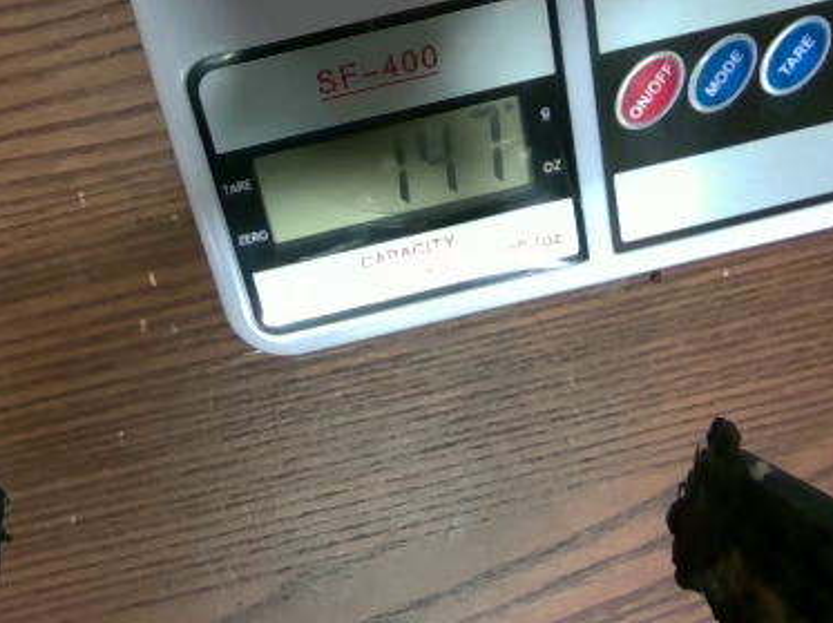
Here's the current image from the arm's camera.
tool-frame planar end effector move to the scale @ column 753, row 155 (inches; positive means right and up) ... +3, +1
the scale @ column 753, row 155 z-depth (inches) ... 6
